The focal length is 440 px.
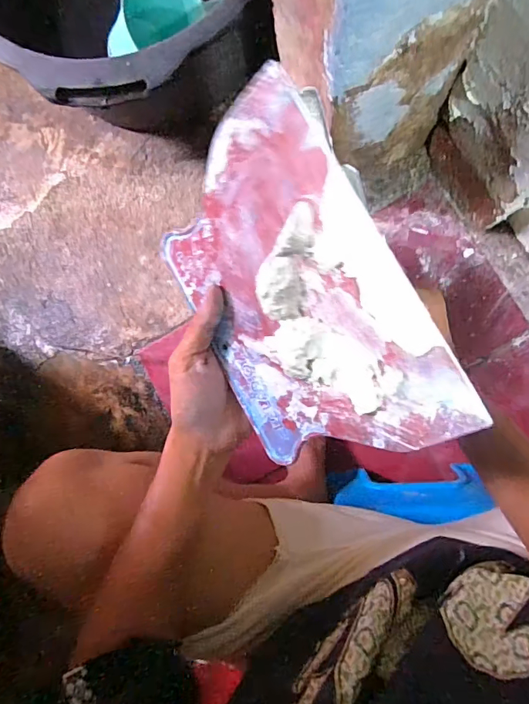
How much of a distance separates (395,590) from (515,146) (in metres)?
0.51

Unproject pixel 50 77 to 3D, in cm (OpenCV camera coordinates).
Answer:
(-29.4, -37.8, 60.4)

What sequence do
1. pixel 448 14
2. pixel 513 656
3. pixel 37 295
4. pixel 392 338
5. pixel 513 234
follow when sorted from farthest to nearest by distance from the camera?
pixel 37 295
pixel 513 234
pixel 448 14
pixel 513 656
pixel 392 338

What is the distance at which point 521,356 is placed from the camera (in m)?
0.70

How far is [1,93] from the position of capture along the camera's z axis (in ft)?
2.88

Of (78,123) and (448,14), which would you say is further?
(78,123)

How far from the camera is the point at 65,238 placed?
81.3 centimetres

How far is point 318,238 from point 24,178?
83.2cm

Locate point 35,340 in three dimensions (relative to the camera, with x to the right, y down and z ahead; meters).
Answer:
(-0.413, -0.022, 0.794)

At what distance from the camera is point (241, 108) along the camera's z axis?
24.5 centimetres

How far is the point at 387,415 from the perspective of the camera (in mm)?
240

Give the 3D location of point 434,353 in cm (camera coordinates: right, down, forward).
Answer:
(8.4, 0.1, 21.6)

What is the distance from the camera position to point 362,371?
24.0 cm

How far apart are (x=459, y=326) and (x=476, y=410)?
0.56 meters

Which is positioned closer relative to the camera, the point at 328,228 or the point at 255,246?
the point at 328,228

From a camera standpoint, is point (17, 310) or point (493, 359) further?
point (17, 310)

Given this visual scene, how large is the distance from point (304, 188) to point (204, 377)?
0.454 feet

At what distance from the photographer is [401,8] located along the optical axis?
373 mm

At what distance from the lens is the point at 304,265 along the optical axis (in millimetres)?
246

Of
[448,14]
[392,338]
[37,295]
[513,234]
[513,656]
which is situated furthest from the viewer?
[37,295]

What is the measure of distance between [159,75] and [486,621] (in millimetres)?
697

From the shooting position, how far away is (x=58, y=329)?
2.596 ft

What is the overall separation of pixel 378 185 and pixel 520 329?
1.070ft
